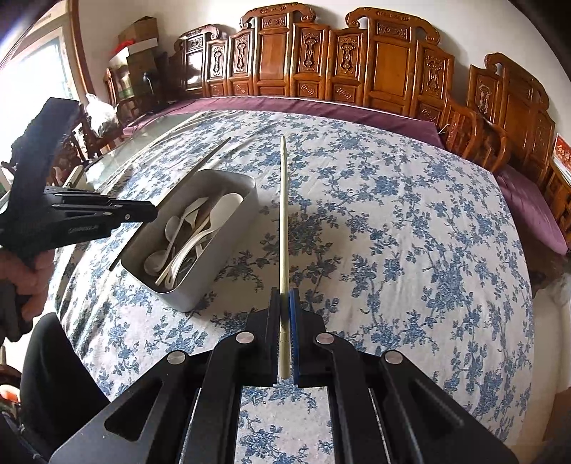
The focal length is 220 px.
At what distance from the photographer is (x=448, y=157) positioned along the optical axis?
0.451m

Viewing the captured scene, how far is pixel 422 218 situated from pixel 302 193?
0.697 feet

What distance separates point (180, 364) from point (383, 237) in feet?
0.990

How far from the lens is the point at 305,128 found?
537 millimetres

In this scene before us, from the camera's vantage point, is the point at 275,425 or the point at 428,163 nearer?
the point at 275,425

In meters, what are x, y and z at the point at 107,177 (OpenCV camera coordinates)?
(-0.559, -0.201, 0.505)

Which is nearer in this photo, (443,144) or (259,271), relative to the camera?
(259,271)

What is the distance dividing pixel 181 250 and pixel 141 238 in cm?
7.0

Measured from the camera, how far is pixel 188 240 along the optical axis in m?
0.286

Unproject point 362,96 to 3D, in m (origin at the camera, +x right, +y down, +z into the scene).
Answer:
(0.429, -0.794, 0.969)

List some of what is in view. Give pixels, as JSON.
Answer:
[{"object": "pale chopstick", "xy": [283, 221]}]

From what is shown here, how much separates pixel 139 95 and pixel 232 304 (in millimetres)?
1970

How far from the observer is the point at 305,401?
177mm

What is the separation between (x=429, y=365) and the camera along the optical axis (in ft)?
0.592

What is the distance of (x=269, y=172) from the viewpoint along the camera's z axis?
0.410 m

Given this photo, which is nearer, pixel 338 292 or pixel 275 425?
pixel 275 425

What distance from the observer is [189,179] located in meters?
0.326

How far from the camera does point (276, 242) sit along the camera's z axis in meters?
0.303
